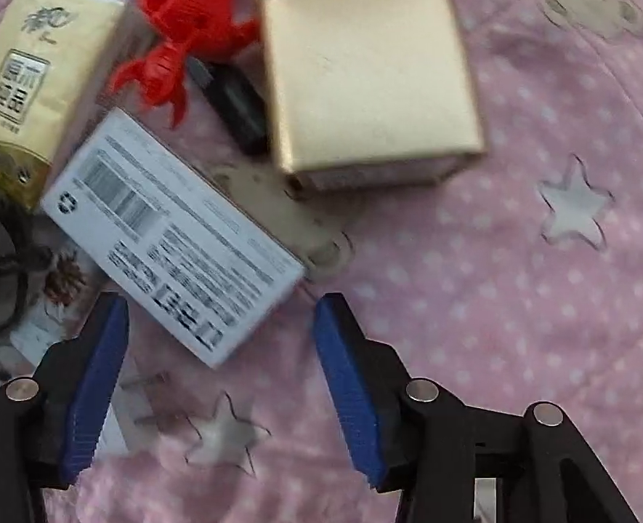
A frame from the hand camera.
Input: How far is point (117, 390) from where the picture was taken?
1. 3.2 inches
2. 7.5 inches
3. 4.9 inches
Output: 3
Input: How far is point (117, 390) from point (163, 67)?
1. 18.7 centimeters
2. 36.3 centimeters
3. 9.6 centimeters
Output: 3
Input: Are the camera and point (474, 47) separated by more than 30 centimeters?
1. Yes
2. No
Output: 2
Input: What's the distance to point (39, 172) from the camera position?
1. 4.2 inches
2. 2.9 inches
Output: 1
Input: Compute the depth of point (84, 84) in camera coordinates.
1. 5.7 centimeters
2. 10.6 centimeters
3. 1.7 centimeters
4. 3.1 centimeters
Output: 2
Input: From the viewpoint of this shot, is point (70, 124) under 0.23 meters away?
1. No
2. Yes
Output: 2
